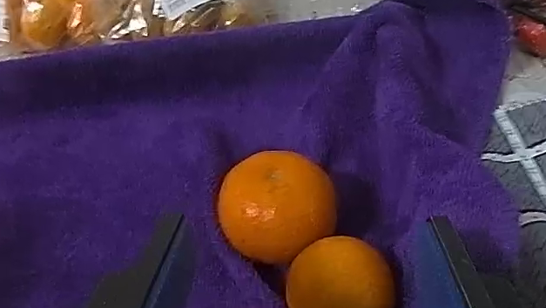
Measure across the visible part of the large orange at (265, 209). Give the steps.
Actual span ≈ 3.9 cm
Endpoints: (225, 236), (325, 172)
Apparent span = √((325 - 225)² + (236 - 172)²) = 119 px
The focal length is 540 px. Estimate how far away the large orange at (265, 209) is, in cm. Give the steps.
Distance = focal length × actual span / apparent span = 540 × 3.9 / 119 = 17.7 cm
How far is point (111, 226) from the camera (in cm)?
19.5
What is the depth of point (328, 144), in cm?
21.1
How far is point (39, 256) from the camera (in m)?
0.184
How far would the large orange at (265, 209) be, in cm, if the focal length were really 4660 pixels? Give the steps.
Distance = focal length × actual span / apparent span = 4660 × 3.9 / 119 = 152.7 cm
